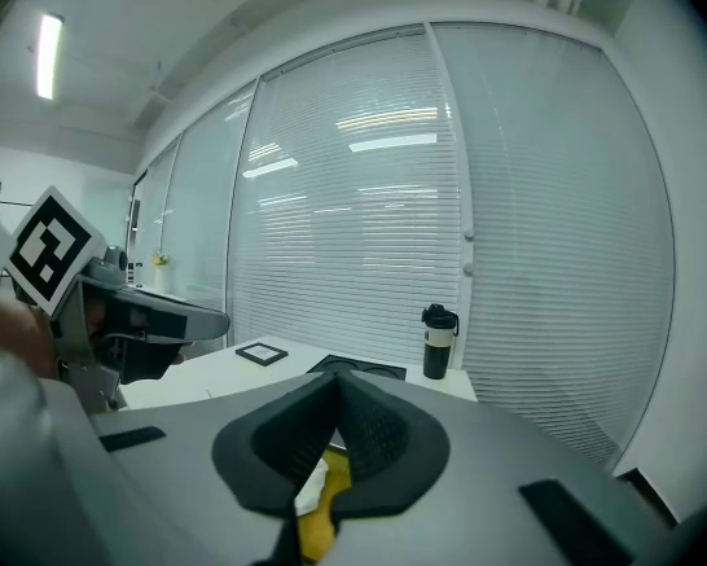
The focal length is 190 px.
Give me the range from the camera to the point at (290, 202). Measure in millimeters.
751
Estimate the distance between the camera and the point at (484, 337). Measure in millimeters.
543
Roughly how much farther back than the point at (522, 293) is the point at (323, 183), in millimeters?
200
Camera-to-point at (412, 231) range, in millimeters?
605
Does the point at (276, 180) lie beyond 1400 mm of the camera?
Nope
